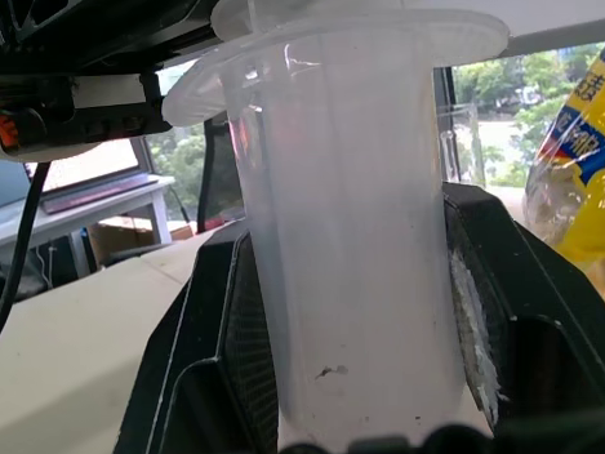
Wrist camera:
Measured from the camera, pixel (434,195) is 80mm away.
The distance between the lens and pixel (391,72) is 73mm.
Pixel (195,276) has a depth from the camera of 75mm.
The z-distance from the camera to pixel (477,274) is 69mm.
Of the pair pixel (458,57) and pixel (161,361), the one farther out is pixel (458,57).
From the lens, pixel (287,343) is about 83mm away.
